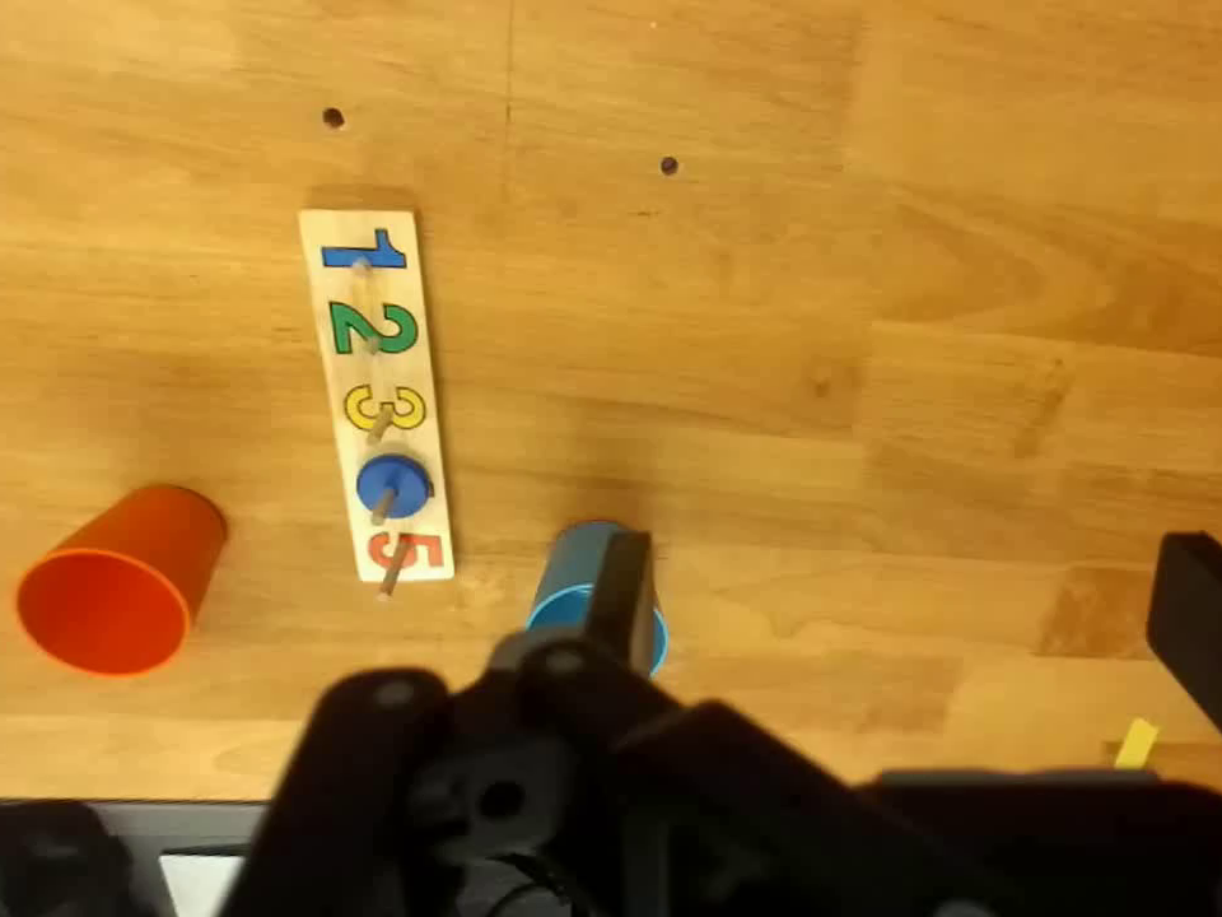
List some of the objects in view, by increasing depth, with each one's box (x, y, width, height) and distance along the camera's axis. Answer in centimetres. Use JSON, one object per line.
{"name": "wooden number peg board", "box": [300, 210, 154, 382], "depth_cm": 48.1}
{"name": "blue cup", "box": [527, 521, 143, 154], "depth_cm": 49.6}
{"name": "orange cup", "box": [17, 485, 210, 191], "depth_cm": 50.1}
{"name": "blue ring", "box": [356, 453, 76, 65], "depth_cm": 51.7}
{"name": "yellow tape piece", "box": [1114, 717, 46, 52], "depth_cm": 70.2}

